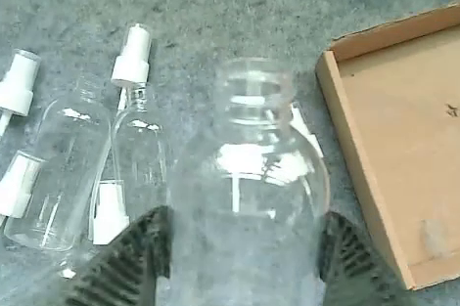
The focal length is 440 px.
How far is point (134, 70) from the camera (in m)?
0.28
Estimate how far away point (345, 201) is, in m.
0.30
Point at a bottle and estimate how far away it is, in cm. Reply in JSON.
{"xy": [258, 233], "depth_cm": 11.6}
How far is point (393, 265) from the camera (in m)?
0.26
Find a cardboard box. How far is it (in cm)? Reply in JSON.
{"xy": [432, 92], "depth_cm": 30.5}
